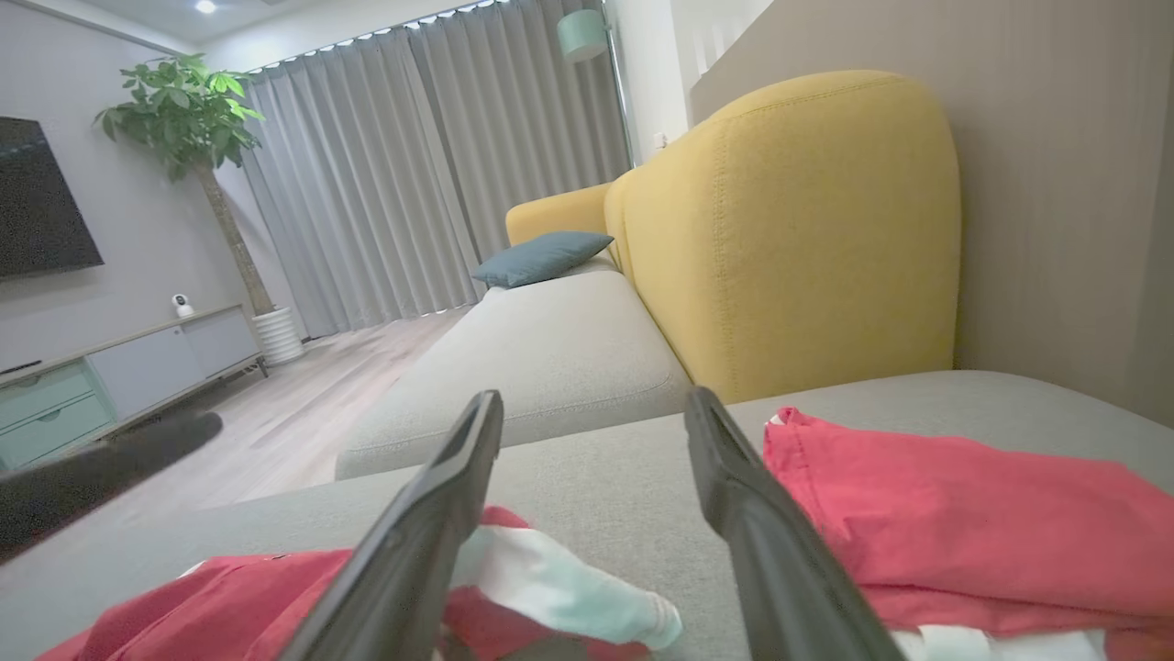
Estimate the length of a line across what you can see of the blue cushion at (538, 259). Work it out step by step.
True span ~ 51.5 cm
Edge pixels: (483, 281), (603, 235)
Span in pixels = sqrt((603 - 483)**2 + (281 - 235)**2) = 129 px
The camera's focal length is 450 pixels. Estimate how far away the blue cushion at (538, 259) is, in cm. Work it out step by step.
Depth = focal length * true span / span in pixels = 450 * 51.5 / 129 = 179.7 cm
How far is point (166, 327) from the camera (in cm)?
227.1
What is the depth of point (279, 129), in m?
3.381
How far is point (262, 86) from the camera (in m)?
3.278
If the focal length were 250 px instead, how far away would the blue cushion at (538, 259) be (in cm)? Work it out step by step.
Depth = focal length * true span / span in pixels = 250 * 51.5 / 129 = 99.8 cm
